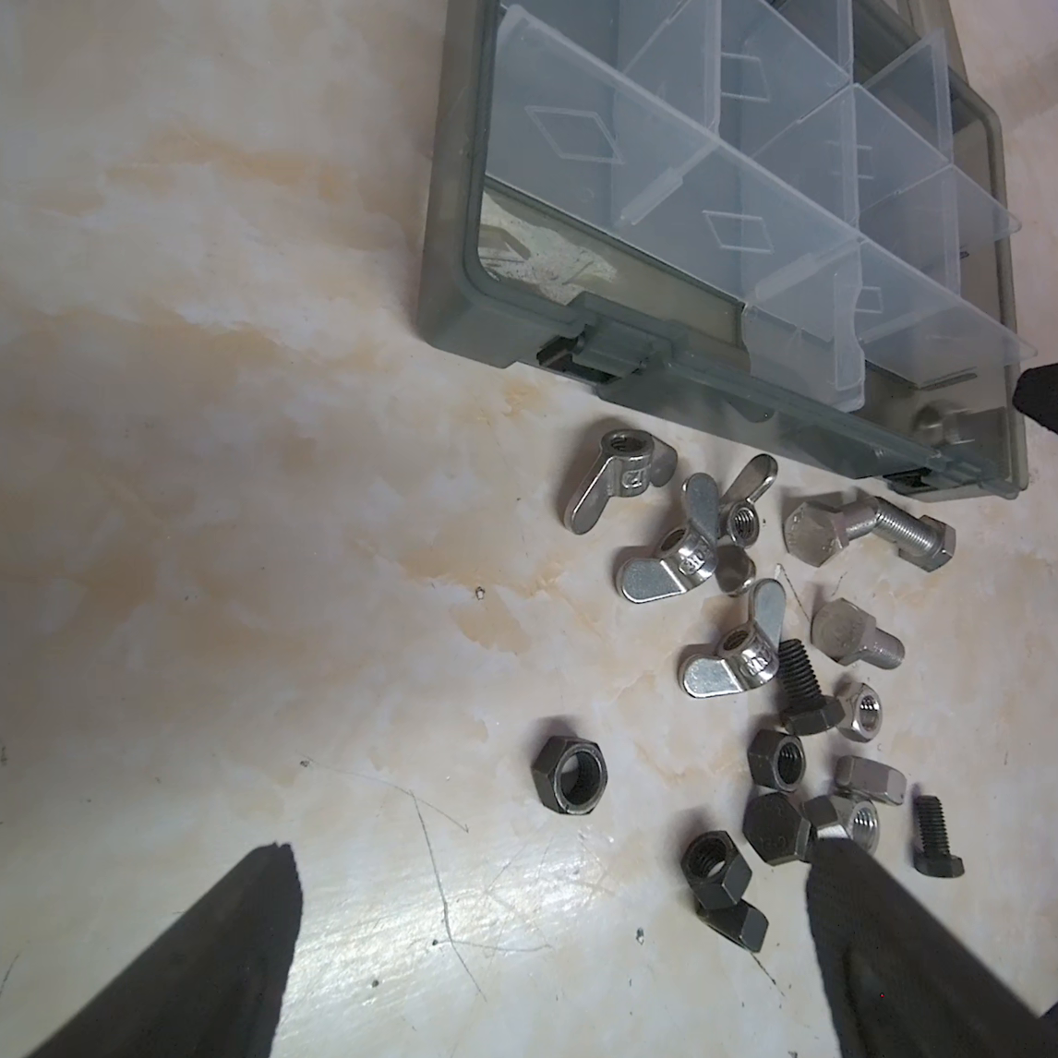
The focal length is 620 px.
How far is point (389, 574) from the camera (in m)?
0.18
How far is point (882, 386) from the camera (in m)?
0.33
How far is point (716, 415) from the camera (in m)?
0.22
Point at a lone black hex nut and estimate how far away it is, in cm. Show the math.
Pixel: (568, 777)
Opposite edges: (536, 758), (603, 791)
Size in pixels = √((603 - 536)² + (791 - 758)²) = 75 px
Physical size ≈ 2.4 cm
Depth = focal length · physical size / size in pixels = 620 · 2.4 / 75 = 19.8 cm
